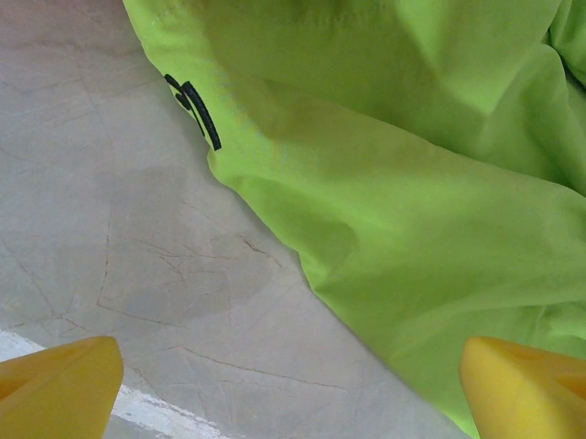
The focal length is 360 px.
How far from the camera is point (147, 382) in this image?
15.0cm

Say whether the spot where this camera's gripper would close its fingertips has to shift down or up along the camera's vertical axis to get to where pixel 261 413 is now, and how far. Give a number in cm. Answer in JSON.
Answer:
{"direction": "down", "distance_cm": 5.7}

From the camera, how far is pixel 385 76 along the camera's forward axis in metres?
0.178

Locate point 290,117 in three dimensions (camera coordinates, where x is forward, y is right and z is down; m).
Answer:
(0.150, 0.001, -0.043)

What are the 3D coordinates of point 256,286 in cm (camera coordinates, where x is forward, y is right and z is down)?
(16.5, -1.4, 3.0)

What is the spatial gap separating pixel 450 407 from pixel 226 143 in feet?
0.638

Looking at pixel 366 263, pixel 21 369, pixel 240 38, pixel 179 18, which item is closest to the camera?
pixel 21 369

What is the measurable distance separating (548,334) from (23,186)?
11.29 inches

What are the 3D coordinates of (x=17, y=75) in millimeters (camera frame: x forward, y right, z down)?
(127, -96, -52)

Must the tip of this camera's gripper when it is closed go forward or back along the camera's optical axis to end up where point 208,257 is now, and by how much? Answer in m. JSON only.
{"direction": "forward", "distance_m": 0.063}

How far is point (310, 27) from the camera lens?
0.536 feet

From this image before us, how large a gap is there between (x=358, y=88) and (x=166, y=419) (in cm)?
17.6

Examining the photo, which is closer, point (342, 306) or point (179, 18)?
point (179, 18)

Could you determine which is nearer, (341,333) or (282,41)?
(282,41)

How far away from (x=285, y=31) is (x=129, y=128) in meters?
0.080

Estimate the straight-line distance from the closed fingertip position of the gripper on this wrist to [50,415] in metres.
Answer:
0.052

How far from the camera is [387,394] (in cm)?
19.6

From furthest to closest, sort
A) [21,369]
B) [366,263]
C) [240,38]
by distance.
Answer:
1. [366,263]
2. [240,38]
3. [21,369]

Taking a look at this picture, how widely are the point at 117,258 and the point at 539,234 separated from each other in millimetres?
195

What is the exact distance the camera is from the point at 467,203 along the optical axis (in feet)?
0.544

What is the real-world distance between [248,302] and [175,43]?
110 mm

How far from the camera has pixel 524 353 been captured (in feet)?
0.260

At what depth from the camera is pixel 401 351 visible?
0.628 feet

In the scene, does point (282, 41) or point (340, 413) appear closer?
point (282, 41)

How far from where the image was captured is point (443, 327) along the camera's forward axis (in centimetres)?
19.4

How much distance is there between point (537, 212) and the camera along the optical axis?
17.3cm

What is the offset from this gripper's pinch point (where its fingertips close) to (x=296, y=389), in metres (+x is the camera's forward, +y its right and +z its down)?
(0.083, 0.003, 0.047)
